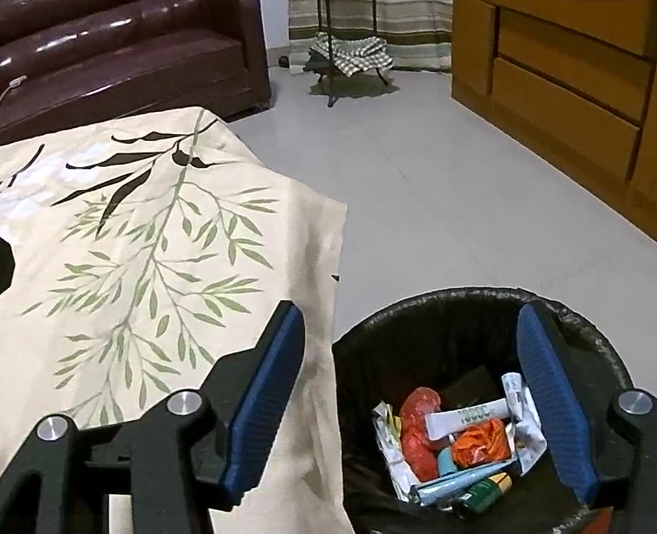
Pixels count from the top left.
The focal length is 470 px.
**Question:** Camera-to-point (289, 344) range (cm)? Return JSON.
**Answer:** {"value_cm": 11.2}

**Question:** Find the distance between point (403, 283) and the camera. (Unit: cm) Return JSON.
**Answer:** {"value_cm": 111.6}

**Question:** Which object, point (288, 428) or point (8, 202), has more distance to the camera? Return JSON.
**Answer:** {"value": "point (8, 202)"}

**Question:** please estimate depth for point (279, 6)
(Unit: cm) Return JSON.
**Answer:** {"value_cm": 223.8}

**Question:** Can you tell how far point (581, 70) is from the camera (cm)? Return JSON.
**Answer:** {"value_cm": 110.9}

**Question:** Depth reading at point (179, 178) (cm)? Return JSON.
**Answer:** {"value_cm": 39.1}

